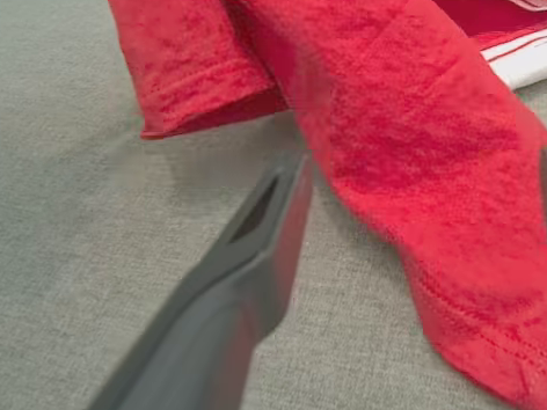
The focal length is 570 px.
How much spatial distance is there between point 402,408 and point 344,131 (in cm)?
10.4

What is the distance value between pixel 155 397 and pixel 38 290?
0.224 m

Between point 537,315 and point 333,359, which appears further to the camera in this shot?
point 333,359

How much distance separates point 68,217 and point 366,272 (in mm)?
151

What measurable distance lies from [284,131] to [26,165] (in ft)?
0.465

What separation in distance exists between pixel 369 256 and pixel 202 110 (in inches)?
3.74

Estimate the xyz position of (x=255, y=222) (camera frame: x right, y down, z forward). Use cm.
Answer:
(-0.3, 0.3, 9.4)

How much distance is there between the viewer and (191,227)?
0.276m

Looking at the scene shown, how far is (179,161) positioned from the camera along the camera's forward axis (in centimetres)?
31.0

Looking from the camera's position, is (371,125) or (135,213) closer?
(371,125)

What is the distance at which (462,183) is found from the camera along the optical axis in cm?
21.8

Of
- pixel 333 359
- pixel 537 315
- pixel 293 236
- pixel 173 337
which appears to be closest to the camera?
pixel 173 337

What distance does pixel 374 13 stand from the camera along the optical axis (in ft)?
0.706

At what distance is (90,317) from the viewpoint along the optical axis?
0.851ft

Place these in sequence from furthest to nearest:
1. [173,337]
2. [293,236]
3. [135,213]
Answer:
1. [135,213]
2. [293,236]
3. [173,337]

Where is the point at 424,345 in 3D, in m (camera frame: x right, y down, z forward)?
(0.054, 0.051, 0.207)

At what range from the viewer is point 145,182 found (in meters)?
0.306

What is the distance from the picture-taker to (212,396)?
0.073 meters

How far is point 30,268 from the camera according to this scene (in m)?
0.288

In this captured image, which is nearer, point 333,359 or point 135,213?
point 333,359

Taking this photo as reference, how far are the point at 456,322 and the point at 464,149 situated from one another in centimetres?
6.6

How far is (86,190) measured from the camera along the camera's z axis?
12.33 inches

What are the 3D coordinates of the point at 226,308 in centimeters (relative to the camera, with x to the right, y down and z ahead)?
(-0.6, 1.3, 8.1)
